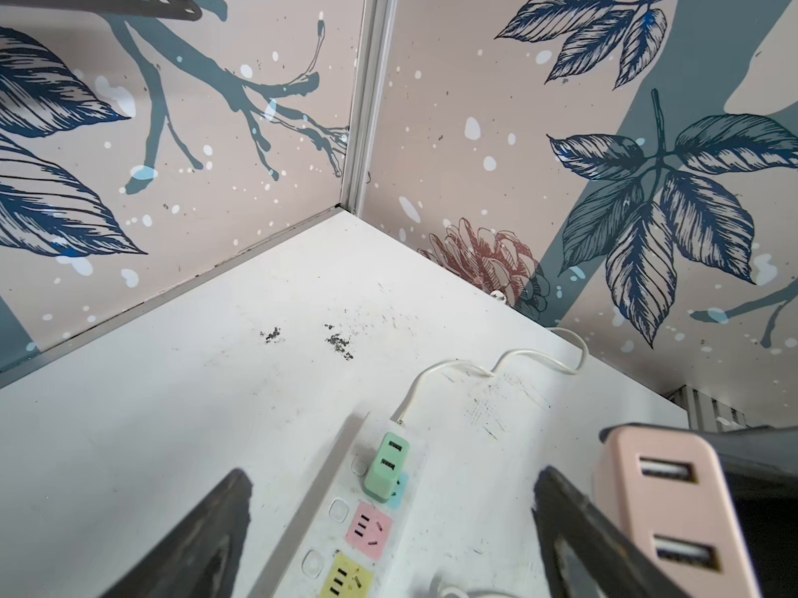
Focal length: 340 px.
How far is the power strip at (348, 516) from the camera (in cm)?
29.7
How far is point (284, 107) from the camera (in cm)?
54.3
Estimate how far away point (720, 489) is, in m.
0.086
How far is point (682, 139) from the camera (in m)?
0.433
